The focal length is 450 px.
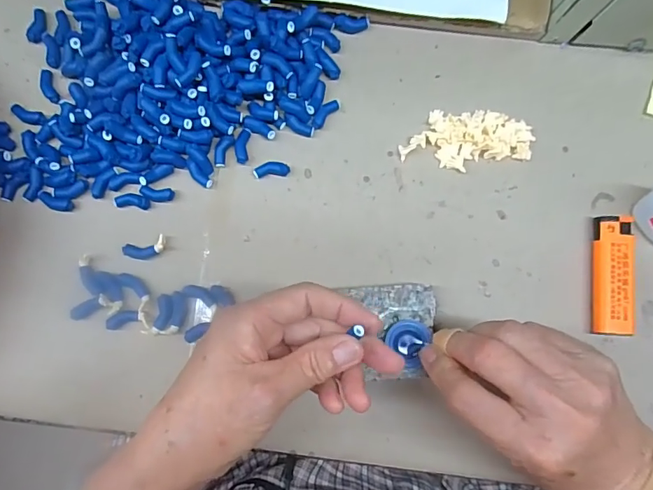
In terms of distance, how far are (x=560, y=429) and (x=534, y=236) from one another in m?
0.15

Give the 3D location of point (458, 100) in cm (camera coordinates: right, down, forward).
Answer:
(9.2, -10.1, 34.4)

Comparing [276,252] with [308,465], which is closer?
[276,252]

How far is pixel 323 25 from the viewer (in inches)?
13.25

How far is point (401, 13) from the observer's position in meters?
0.33

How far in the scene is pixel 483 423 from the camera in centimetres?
23.1

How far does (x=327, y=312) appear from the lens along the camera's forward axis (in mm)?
243

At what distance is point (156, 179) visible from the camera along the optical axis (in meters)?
0.31

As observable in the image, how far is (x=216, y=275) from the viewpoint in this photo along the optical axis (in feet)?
1.00

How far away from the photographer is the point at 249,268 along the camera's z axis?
310 mm

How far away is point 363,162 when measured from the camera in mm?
332

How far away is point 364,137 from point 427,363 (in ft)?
0.53

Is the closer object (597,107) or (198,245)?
(198,245)

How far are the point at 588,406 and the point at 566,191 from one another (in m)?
0.17

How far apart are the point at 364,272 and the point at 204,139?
0.14 metres

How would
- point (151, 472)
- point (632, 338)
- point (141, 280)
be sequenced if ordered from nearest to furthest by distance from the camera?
point (151, 472) → point (141, 280) → point (632, 338)

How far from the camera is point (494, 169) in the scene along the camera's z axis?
0.34m

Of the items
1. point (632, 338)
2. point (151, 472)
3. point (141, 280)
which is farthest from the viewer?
point (632, 338)

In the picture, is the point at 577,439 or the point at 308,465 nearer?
the point at 577,439

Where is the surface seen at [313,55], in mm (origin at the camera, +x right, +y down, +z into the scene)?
(-11, -129, 327)

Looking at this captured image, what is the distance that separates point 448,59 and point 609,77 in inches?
4.50

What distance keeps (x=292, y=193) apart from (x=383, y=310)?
0.10 m

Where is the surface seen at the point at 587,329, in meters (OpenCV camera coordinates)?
(0.179, 0.060, 0.328)
